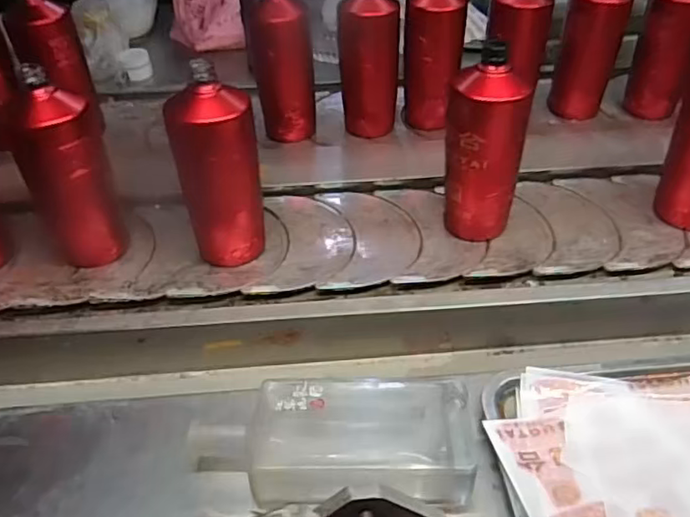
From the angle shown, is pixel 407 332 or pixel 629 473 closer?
pixel 629 473

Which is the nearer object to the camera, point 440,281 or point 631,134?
point 440,281

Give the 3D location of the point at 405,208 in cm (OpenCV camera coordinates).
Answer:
(7.5, -6.2, 73.4)

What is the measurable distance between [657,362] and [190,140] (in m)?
0.487

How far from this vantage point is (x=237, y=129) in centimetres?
57.4

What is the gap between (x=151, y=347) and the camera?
0.599 metres

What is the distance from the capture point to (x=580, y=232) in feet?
2.248

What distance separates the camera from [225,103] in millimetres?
560

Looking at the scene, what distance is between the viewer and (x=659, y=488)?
0.466m

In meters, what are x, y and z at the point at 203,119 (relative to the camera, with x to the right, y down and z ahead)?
(-0.133, -0.130, 0.558)

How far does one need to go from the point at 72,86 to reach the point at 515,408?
2.402 feet

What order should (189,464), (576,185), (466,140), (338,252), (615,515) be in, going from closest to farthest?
(615,515) < (189,464) < (466,140) < (338,252) < (576,185)

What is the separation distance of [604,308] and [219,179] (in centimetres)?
40.7

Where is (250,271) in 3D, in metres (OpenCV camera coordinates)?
(-0.103, 0.014, 0.648)

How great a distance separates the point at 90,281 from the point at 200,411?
21.0 cm

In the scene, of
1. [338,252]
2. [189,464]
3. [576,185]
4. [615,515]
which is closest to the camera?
[615,515]

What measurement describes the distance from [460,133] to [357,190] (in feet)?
0.647

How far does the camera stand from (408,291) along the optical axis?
24.64 inches

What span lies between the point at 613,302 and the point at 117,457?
0.483m

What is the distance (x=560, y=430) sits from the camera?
1.658 feet

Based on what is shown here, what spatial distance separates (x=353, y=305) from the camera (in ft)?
1.940

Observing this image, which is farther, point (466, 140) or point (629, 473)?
point (466, 140)

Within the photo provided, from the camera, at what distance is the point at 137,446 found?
20.50 inches
